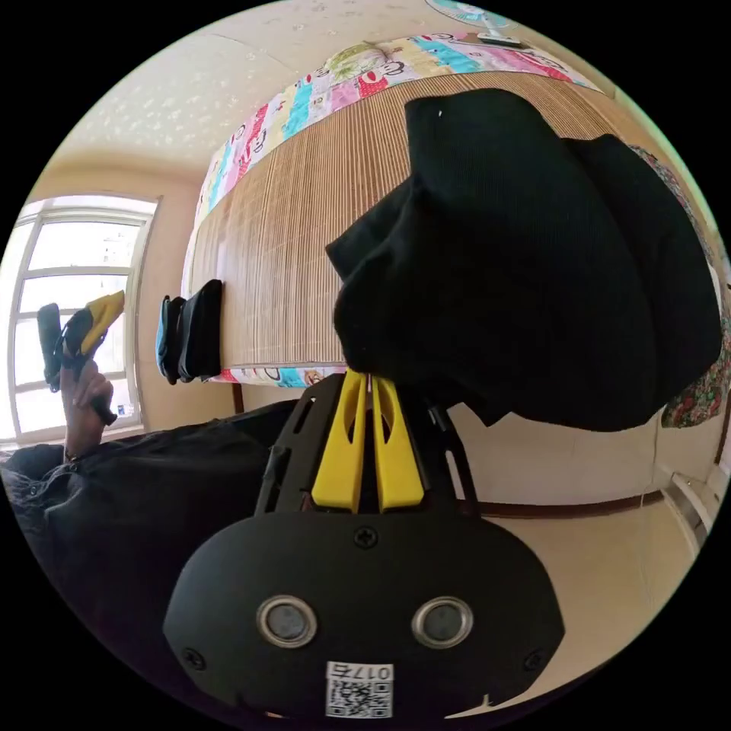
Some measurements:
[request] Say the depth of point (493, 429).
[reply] 90.2 centimeters
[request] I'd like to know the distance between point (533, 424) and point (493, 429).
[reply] 20.1 centimeters
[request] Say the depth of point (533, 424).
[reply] 79.8 centimeters
